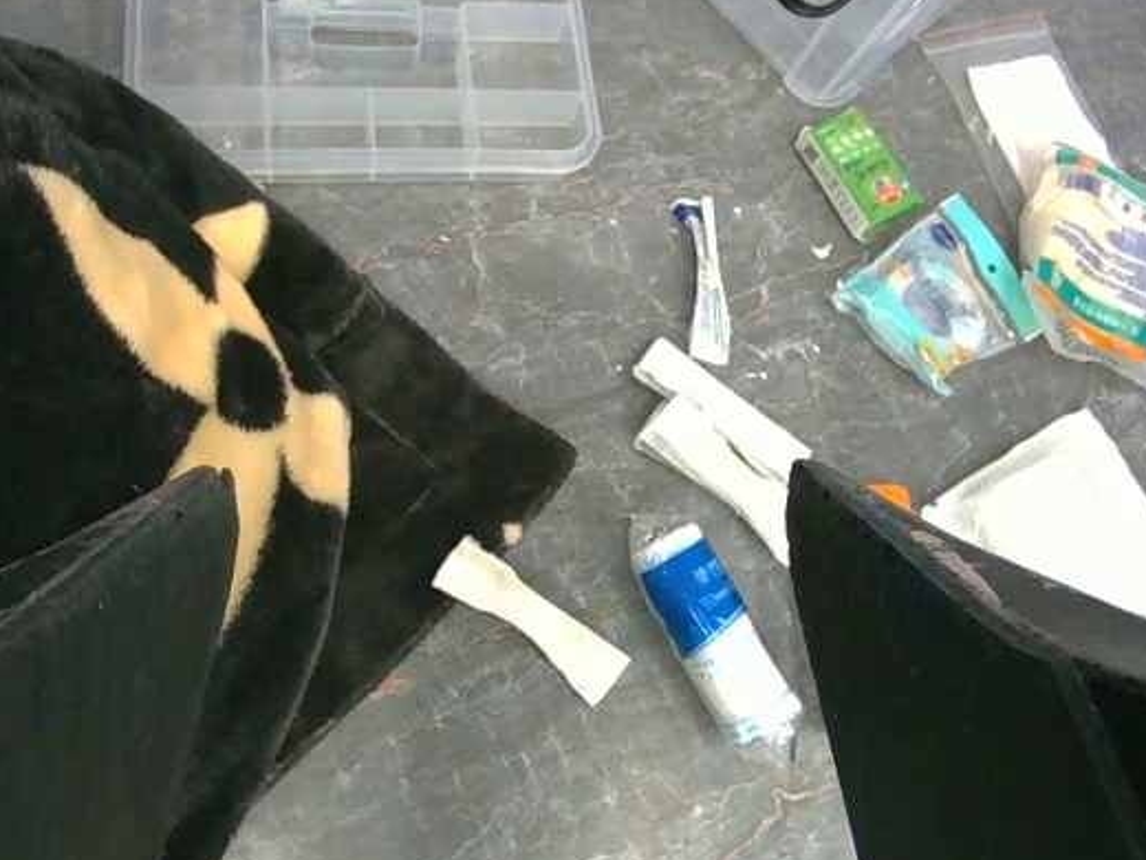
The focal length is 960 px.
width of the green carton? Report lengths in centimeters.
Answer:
That'd be about 3.8 cm.
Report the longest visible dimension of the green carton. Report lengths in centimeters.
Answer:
5.7 cm or so.
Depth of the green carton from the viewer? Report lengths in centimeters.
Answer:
Approximately 46.1 cm.
